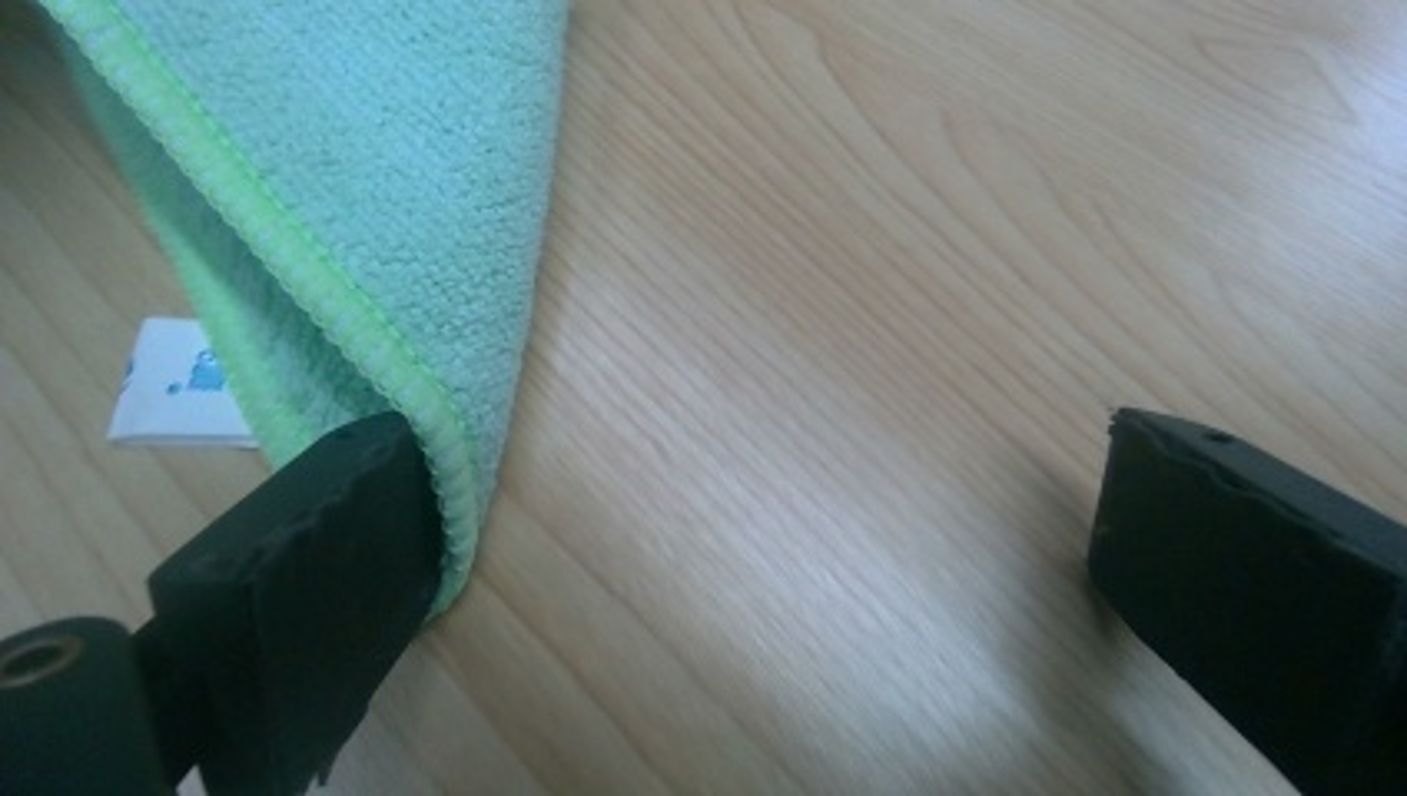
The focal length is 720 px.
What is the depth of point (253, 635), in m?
0.055
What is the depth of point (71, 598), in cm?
9.7
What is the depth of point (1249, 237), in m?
0.120
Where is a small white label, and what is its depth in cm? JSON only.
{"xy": [177, 409], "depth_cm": 10.8}
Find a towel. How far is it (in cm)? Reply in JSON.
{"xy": [330, 127], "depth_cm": 10.1}
